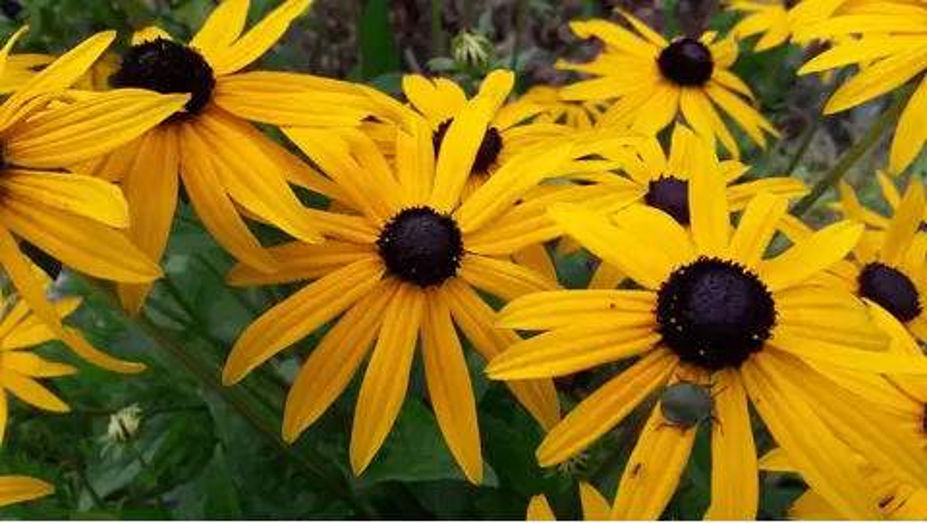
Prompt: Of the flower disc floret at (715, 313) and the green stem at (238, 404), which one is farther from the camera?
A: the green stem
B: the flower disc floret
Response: A

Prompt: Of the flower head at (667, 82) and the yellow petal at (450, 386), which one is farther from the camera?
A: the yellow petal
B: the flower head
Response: B

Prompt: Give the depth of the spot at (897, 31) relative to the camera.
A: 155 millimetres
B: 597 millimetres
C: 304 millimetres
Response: C

